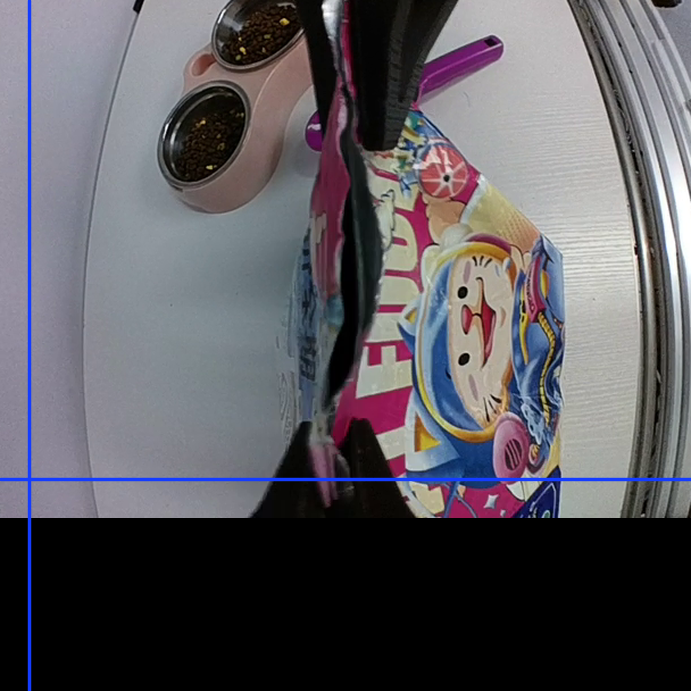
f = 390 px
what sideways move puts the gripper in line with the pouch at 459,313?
right: 1.9 inches
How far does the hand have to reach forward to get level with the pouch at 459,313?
2.1 inches
